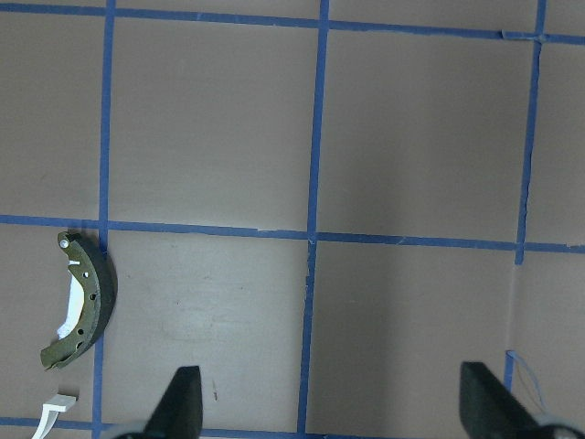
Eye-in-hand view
Input: Tell me if the spot at 365,262 is beyond 0.78 m from the camera. Return a boolean.
Output: False
Input: Work out how far the spot at 380,387 is from the camera's viewpoint. Round it.
Output: Approximately 0.50 m.
Input: At what distance from the camera does the spot at 303,55 appear? Round it.
Output: Approximately 0.48 m.
Input: Tell me the distance between the camera and the spot at 276,138. Round it.
Output: Approximately 0.48 m.
